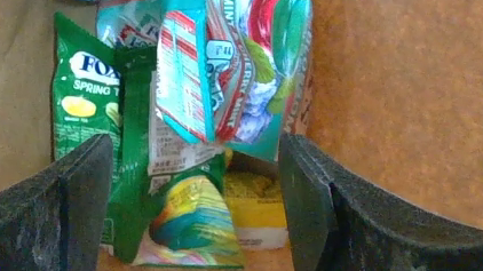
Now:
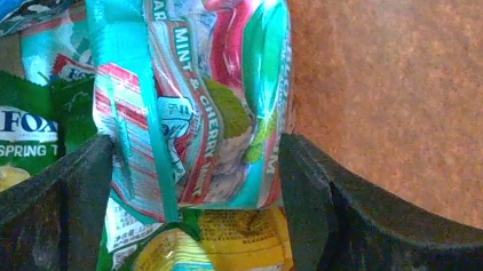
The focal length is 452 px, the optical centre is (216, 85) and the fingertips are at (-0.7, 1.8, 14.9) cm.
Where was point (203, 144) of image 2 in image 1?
[240, 81]
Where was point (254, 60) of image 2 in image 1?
[281, 30]
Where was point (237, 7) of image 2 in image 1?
out of view
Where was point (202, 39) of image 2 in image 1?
[243, 6]
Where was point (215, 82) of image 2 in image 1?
[250, 40]
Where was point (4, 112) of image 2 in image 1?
[83, 56]
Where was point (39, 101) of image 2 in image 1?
[107, 57]
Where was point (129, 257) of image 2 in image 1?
[163, 187]
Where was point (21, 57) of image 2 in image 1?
[96, 24]
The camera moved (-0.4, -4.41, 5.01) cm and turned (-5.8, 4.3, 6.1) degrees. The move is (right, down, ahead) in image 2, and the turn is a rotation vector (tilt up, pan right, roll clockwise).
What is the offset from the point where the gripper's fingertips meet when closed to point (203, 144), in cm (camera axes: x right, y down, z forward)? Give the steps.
Match in image 1: (240, 81)
Lens distortion: small
Corrected for the turn = (240, 81) rotated by (5.8, -4.3, -6.1) degrees = (203, 34)
Disparity in y = 34 − 144 = -110 px
Pixels from centre = 34 − 85 = -51 px
Depth = (focal length × move down − pixels from centre × move ahead) ÷ disparity = (452 × (-4.41) − (-51) × 5.01) ÷ (-110) = (-1993.32 − (-255.51)) ÷ (-110) = -1737.81 ÷ (-110) = 15.8 cm
Right of the camera = (x − centre x) × depth ÷ focal length = (203 − 216) × 15.8 ÷ 452 = -0.5 cm
Down from the camera = (y − centre y) × depth ÷ focal length = (144 − 85) × 15.8 ÷ 452 = 2.1 cm
Offset = (right, down, depth) − fingertips = (-0.5, 2.1, 15.8) − (-0.7, 1.8, 14.9) = (0.2, 0.3, 0.9) cm
If I closed now, would that point be between the fingertips? yes
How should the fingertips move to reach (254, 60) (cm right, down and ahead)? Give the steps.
Match in image 1: (281, 30)
Lens distortion: small
Corrected for the turn = (281, 30) rotated by (5.8, -4.3, -6.1) degrees = (239, -21)
Disparity in y = -21 − 60 = -81 px
Pixels from centre = -21 − 85 = -106 px
Depth = (focal length × move down − pixels from centre × move ahead) ÷ disparity = (452 × (-4.41) − (-106) × 5.01) ÷ (-81) = (-1993.32 − (-531.06)) ÷ (-81) = -1462.26 ÷ (-81) = 18.1 cm
Right of the camera = (x − centre x) × depth ÷ focal length = (254 − 216) × 18.1 ÷ 452 = 1.5 cm
Down from the camera = (y − centre y) × depth ÷ focal length = (60 − 85) × 18.1 ÷ 452 = -1.0 cm
Offset = (right, down, depth) − fingertips = (1.5, -1.0, 18.1) − (-0.7, 1.8, 14.9) = (2.2, -2.8, 3.2) cm
If I closed now, would that point be between the fingertips? no
